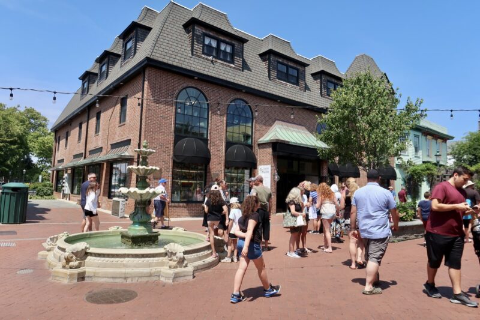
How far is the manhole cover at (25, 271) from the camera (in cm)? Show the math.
Opposite edges: (16, 272), (33, 271)
Physical span ~ 29.4 cm
Span in pixels = sqrt((33 - 16)**2 + (272 - 271)**2) = 17 px
Focal length ~ 300 px
Depth = focal length * physical span / span in pixels = 300 * 29.4 / 17 = 518.8 cm
